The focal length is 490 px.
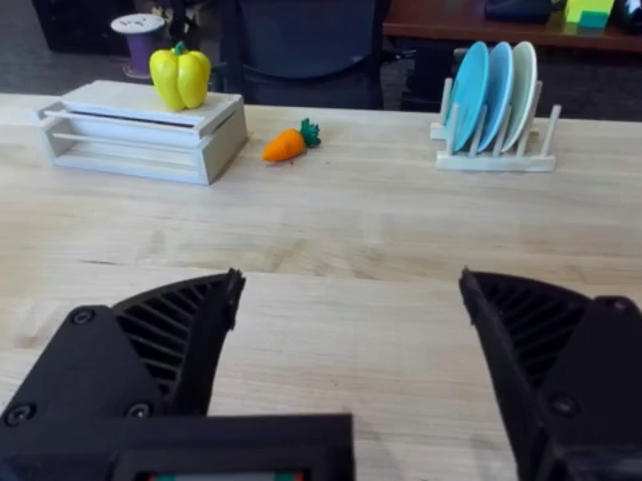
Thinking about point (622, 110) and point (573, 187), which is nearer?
point (573, 187)

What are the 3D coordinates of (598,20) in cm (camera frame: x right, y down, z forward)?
(77.9, -61.9, 132.4)

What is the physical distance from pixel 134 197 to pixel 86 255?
0.270 ft

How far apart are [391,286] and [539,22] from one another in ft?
4.315

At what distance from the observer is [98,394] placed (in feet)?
0.378

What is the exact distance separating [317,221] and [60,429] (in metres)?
0.349

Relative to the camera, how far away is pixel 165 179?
0.498 m

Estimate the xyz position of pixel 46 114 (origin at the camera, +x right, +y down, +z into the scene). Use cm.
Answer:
(-27.9, -12.9, 51.2)

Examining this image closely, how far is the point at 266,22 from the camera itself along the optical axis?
3.724 feet

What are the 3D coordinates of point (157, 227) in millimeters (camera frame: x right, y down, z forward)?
(-145, -11, 443)

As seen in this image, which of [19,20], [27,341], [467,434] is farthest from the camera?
[19,20]

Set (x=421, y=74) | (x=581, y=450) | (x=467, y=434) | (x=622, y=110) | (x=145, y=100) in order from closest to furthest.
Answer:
(x=581, y=450), (x=467, y=434), (x=145, y=100), (x=421, y=74), (x=622, y=110)

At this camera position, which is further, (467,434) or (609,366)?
(467,434)

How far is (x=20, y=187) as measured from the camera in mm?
493

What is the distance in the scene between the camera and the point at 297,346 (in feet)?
1.131

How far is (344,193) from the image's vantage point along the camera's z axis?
476 mm

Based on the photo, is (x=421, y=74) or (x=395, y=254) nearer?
(x=395, y=254)

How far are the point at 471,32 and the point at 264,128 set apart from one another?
0.991 meters

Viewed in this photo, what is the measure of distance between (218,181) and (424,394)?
0.975 feet

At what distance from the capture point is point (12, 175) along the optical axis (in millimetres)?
509

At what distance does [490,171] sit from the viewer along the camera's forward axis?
501mm

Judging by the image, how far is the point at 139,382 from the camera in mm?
119

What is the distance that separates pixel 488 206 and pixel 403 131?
15.8cm
